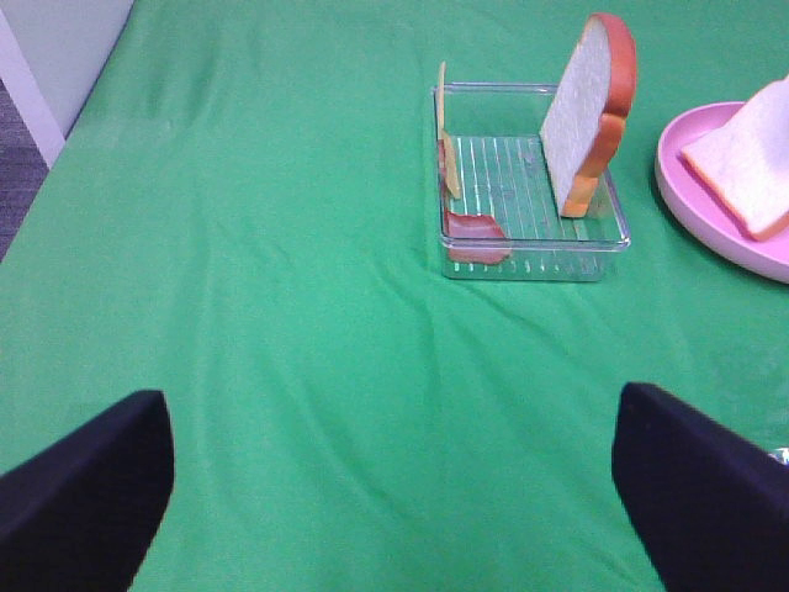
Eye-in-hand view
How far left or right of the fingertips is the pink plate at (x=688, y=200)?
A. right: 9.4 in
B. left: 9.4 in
A
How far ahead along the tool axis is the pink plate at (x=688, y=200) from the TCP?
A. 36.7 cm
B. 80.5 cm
A
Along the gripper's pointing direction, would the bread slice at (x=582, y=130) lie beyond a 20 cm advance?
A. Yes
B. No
A
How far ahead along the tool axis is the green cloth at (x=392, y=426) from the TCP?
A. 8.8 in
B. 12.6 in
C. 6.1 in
A
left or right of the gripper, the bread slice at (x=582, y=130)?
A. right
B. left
A
